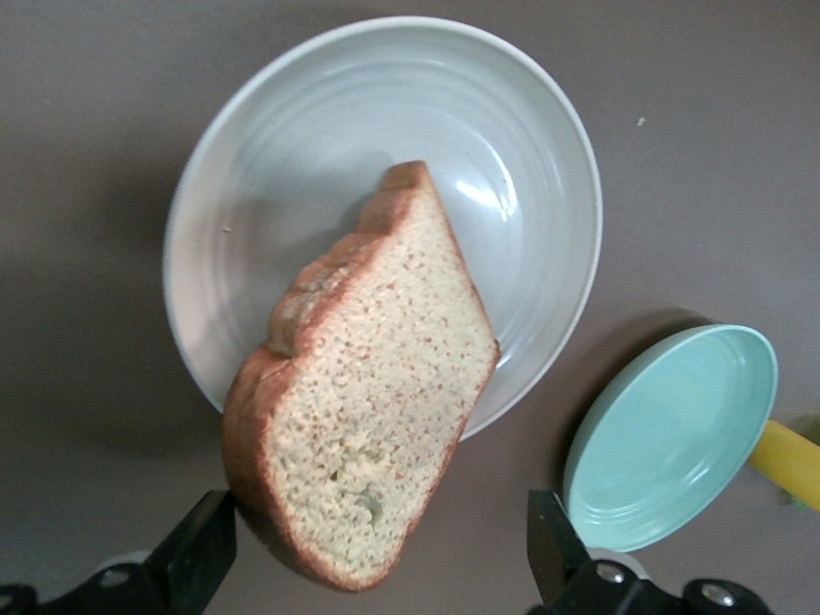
Horizontally, the gripper falls on this side of the blue plate at (673, 428) in the photo: left
Horizontal move in the image needed to bring the blue plate at (673, 428) to the bread slice: left.
the blue plate at (673, 428) is the destination; in depth from the camera, the bread slice goes farther
